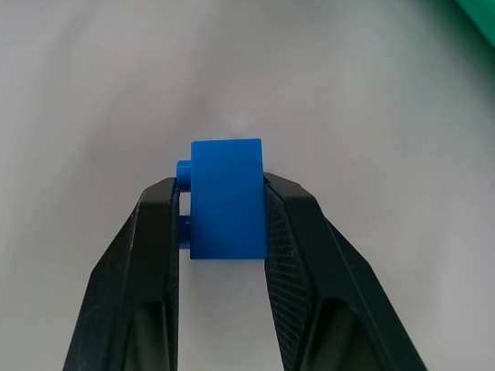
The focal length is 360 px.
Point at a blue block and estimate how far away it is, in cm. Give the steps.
Location: (222, 176)
Edges: (218, 140), (224, 259)
Size in pixels = √((224 − 218)² + (259 − 140)²) = 119 px
True size ≈ 3.1 cm
Depth = focal length × true size / size in pixels = 360 × 3.1 / 119 = 9.4 cm
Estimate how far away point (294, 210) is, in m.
0.071
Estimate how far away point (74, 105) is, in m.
0.135
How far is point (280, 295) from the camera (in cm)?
7.4
